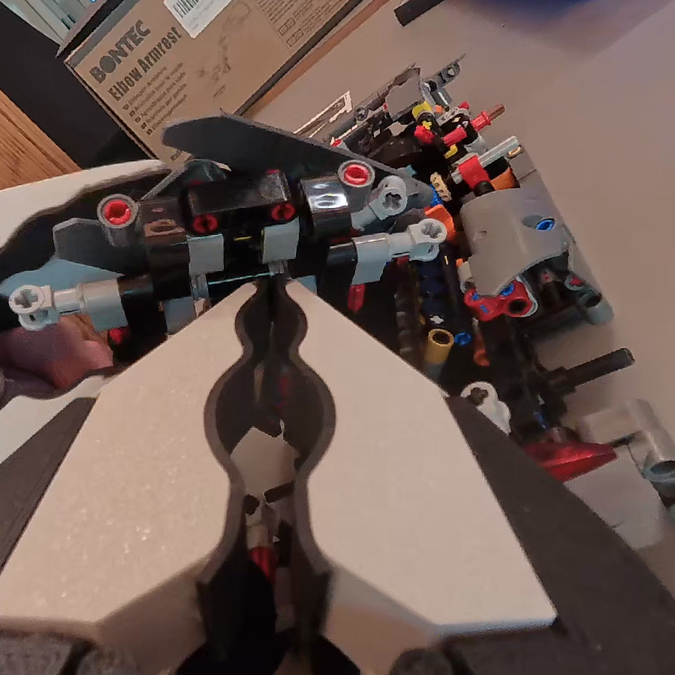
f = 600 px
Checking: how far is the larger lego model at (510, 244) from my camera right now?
16.7 cm.

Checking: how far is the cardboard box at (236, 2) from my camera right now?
56.0 cm.

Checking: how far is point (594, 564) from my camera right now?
7.4 cm.

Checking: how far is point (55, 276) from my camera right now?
16.4 cm.

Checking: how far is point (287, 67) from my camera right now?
60.1 cm.

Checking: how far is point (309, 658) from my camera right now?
17.2 cm.

